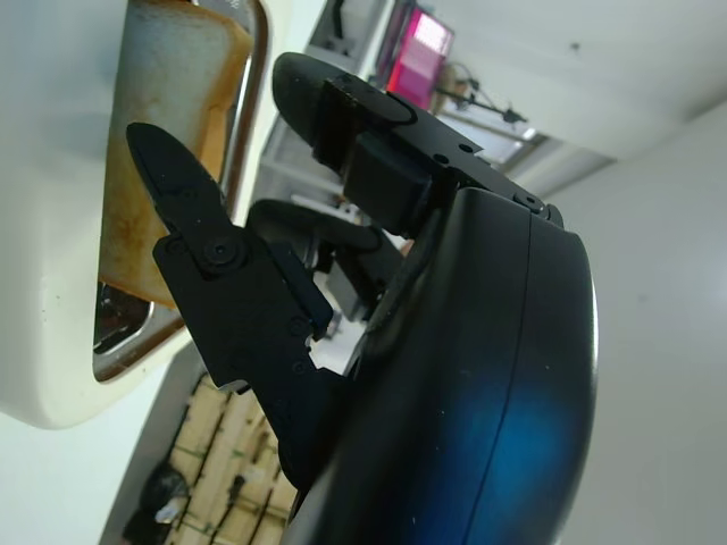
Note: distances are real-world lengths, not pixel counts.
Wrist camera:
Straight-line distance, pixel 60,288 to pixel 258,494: 3768 mm.
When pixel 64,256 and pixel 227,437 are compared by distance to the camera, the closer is pixel 64,256.
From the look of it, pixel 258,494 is 3140 mm from the camera.
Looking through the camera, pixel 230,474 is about 3115 mm away.
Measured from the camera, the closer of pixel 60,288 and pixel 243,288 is pixel 243,288.
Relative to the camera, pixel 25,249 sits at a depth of 88 mm.
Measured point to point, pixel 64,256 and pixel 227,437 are 3646 mm apart.
